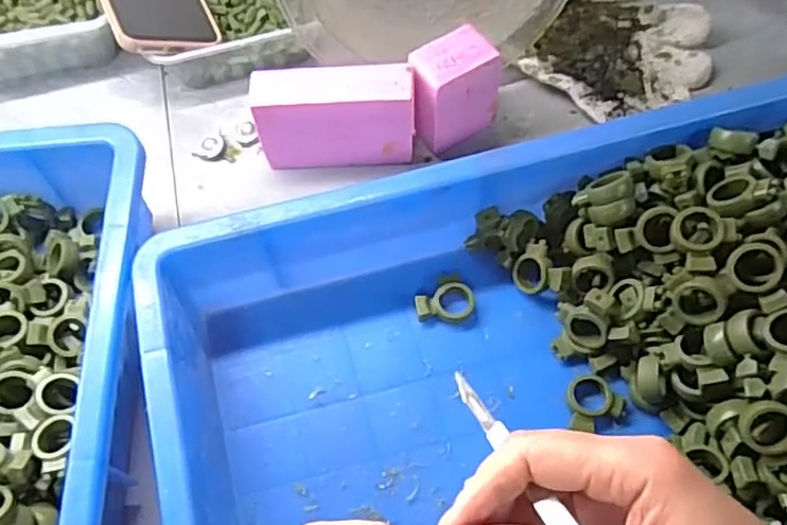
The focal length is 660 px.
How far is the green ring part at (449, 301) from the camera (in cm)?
42.4
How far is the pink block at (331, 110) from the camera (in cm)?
46.4
